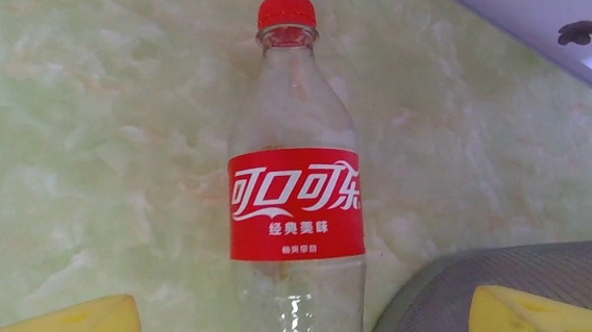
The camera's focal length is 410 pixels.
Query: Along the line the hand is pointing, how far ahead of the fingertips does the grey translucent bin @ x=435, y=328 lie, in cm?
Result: 7.1 cm
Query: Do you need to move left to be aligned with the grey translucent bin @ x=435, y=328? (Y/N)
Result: N
